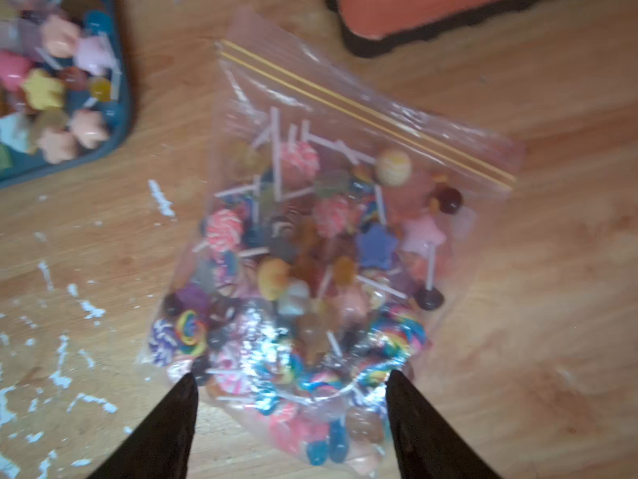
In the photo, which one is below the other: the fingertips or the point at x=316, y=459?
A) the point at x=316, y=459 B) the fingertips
A)
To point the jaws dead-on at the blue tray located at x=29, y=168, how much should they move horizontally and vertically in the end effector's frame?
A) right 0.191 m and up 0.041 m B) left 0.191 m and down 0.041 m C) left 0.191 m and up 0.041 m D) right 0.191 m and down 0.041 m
C)
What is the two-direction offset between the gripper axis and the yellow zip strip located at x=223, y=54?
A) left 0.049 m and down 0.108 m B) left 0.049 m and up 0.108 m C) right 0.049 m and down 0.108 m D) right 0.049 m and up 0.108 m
B)
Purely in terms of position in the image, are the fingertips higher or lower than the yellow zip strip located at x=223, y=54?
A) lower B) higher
A)
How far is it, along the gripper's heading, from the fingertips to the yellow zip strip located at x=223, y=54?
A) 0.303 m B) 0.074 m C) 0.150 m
C)
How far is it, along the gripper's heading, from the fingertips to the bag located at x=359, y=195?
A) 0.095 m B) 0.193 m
A)
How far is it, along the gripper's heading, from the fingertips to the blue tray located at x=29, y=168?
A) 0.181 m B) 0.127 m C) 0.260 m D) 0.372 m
B)
